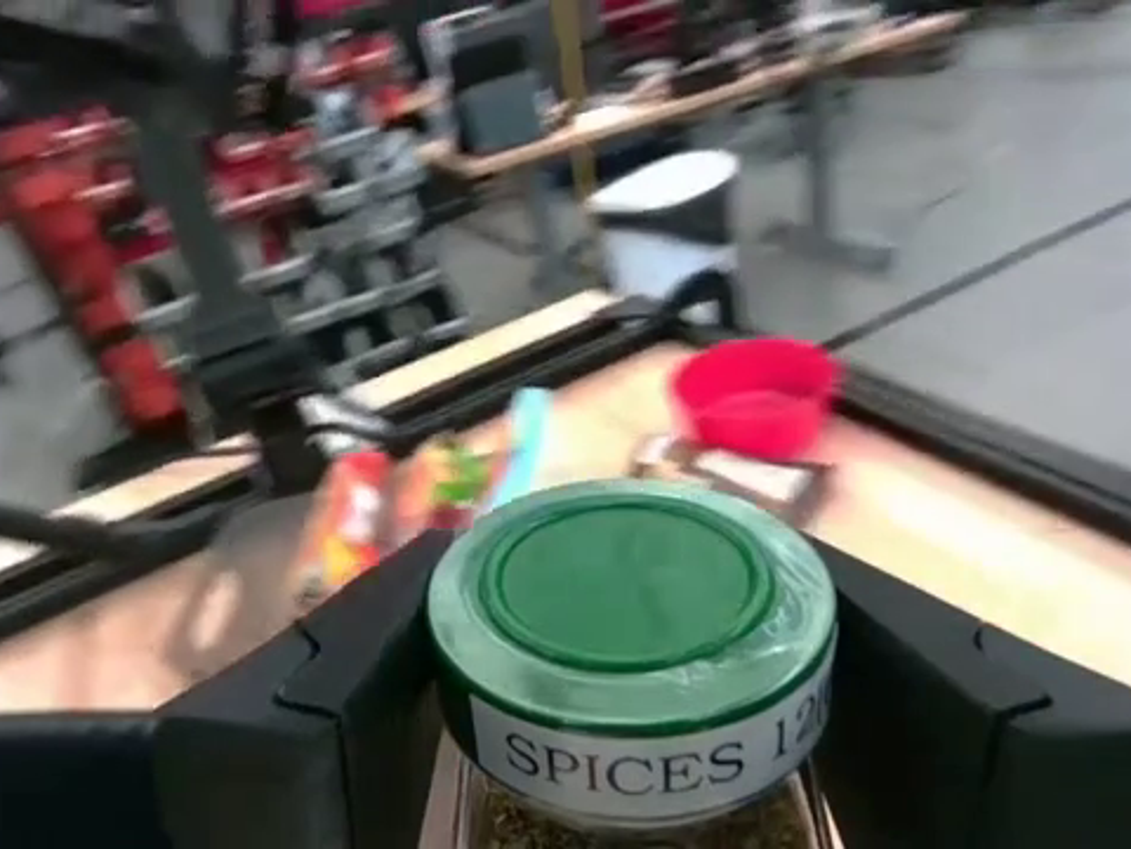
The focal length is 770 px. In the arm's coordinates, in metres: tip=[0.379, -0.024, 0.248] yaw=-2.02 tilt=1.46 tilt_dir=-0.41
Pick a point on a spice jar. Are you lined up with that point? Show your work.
Spice jar: pixel (632, 609)
Spot straight below the gripper: (607, 559)
Error right in the image ≈ 0.004 m
Error up in the image ≈ -0.026 m
Image right, in the arm's axes = (cos(yaw), sin(yaw)) = (cos(-2.02), sin(-2.02)) = (-0.434, -0.901)
Image up, in the arm's axes = (-sin(yaw), cos(yaw)) = (0.901, -0.434)
Move = error right × image right + error up × image up = 0.004 × (-0.434, -0.901) + (-0.026) × (0.901, -0.434) = (-0.025, 0.008) m
New position = tip + move = (0.379, -0.024) + (-0.025, 0.008) = (0.354, -0.016) m
Distance to move = √((-0.025)² + 0.008²) = 0.026 m
Lined up (within 0.02 m)? 0.026 ≥ 0.02, so no
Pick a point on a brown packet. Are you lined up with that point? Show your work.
Brown packet: pixel (778, 486)
Spot straight below the gripper: (607, 559)
Error right in the image ≈ 0.086 m
Error up in the image ≈ 0.324 m
Image right, in the arm's axes = (cos(yaw), sin(yaw)) = (cos(-2.02), sin(-2.02)) = (-0.434, -0.901)
Image up, in the arm's axes = (-sin(yaw), cos(yaw)) = (0.901, -0.434)
Move = error right × image right + error up × image up = 0.086 × (-0.434, -0.901) + 0.324 × (0.901, -0.434) = (0.255, -0.218) m
New position = tip + move = (0.379, -0.024) + (0.255, -0.218) = (0.634, -0.242) m
Distance to move = √(0.255² + (-0.218)²) = 0.335 m
Lined up (within 0.02 m)? 0.335 ≥ 0.02, so no
